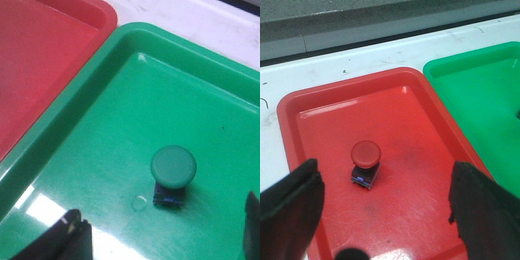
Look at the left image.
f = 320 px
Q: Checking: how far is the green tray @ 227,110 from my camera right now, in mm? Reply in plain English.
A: 377 mm from the camera.
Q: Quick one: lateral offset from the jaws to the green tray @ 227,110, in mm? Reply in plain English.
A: Something like 74 mm right.
